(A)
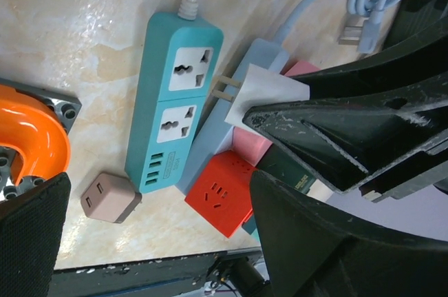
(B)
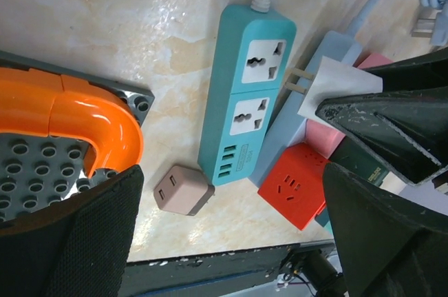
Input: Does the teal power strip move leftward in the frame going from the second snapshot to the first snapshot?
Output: yes
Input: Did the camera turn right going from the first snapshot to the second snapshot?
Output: no
